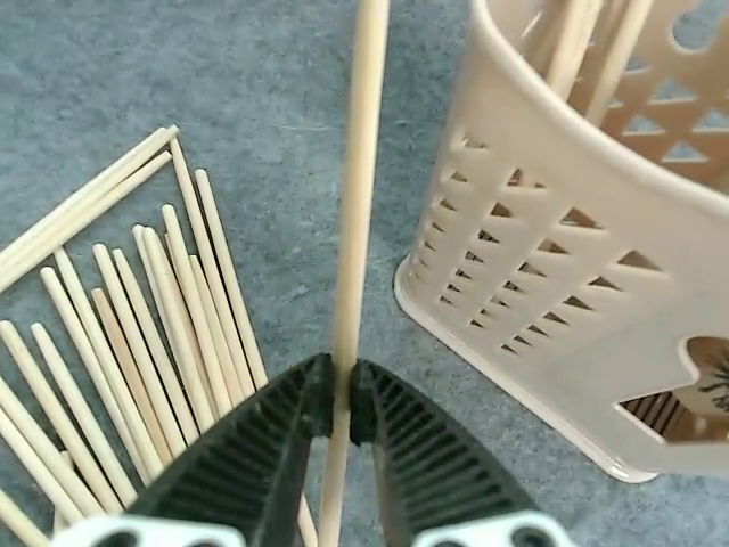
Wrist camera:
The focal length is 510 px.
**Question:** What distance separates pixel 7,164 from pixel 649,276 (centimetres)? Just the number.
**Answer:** 27.9

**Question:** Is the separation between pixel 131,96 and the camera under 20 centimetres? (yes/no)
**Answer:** No

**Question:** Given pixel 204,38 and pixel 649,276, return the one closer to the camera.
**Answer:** pixel 649,276

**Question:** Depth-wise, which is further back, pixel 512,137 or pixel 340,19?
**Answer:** pixel 340,19

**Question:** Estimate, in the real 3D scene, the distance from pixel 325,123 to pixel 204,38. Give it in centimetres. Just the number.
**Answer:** 8.7

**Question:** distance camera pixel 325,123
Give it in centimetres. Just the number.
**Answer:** 27.6

